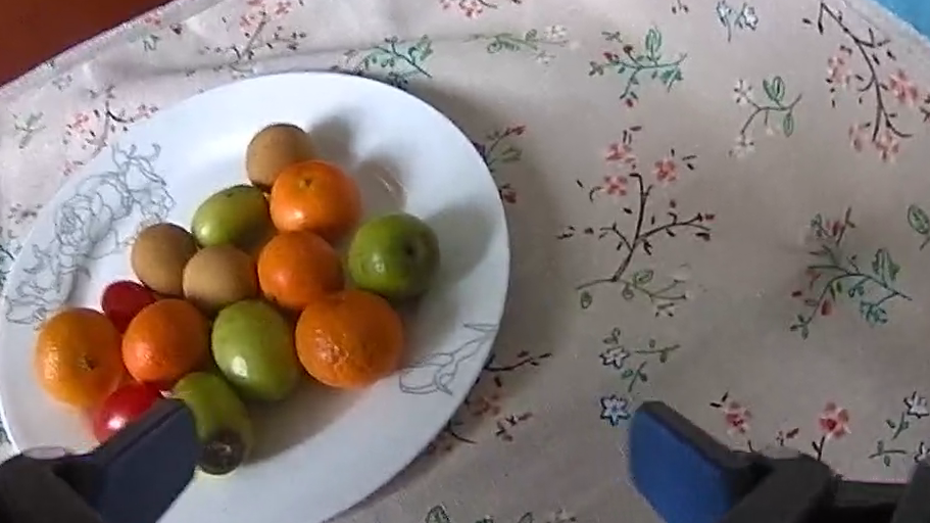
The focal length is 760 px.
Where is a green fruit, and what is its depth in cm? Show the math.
Location: (255, 354)
Endpoints: (244, 302), (265, 401)
Span in the image = √((265 − 244)² + (401 − 302)²) = 101 px
True span ≈ 3.3 cm
Depth = focal length × true span ÷ span in the image = 760 × 3.3 ÷ 101 = 24.8 cm
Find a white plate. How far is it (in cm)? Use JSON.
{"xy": [329, 446], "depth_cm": 23.1}
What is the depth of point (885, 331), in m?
0.221
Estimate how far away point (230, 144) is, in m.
0.325
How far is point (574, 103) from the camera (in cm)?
30.9
